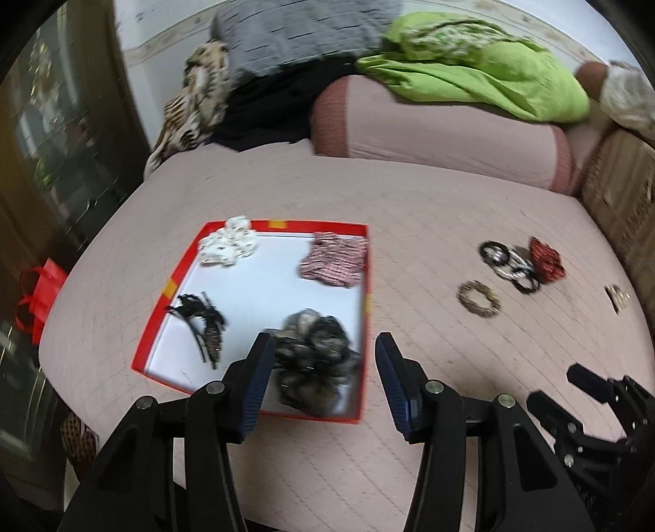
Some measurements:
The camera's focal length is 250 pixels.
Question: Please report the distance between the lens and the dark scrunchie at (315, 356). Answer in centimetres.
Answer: ~21.1 cm

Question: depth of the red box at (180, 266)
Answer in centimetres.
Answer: ~32.2 cm

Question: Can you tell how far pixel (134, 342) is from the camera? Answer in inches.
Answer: ~10.6 in

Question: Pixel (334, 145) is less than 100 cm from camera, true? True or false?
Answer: True

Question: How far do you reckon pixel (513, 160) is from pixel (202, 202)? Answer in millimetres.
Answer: ~786 mm

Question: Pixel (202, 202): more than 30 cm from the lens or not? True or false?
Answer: True

